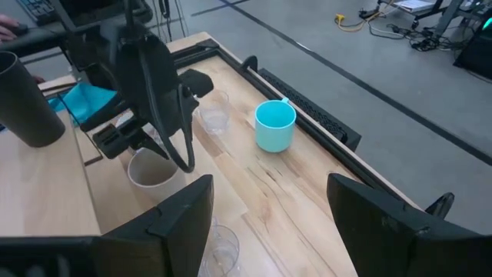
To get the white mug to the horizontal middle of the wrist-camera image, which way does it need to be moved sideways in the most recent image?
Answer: Right.
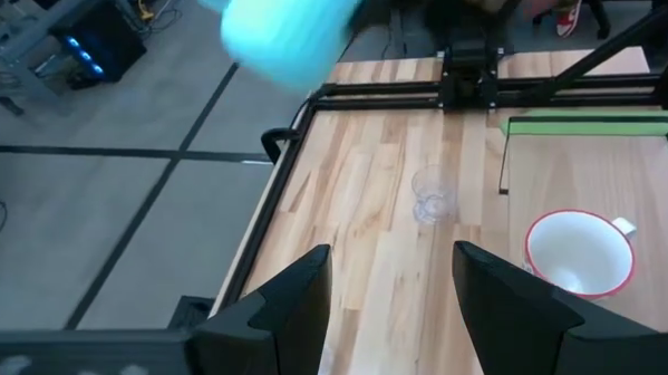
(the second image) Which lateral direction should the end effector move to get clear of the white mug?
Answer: Left.
